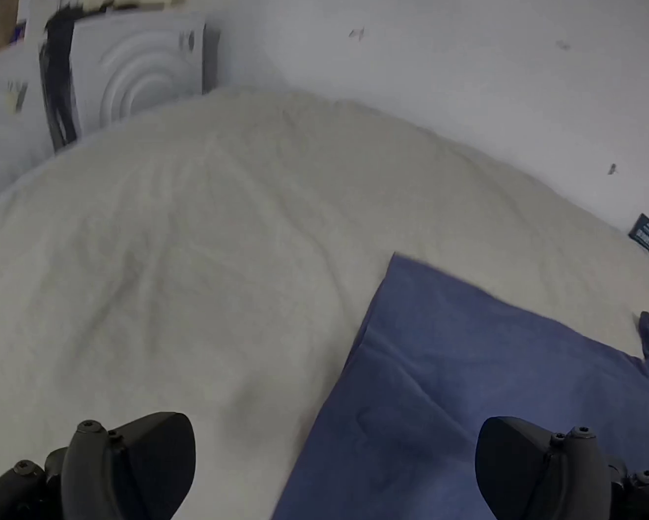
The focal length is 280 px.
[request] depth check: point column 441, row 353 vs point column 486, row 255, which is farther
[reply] point column 486, row 255
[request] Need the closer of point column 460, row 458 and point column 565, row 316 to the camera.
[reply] point column 460, row 458
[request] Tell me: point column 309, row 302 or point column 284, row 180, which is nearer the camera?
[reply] point column 309, row 302
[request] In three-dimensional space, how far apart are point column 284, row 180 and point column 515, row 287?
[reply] about 0.320 m
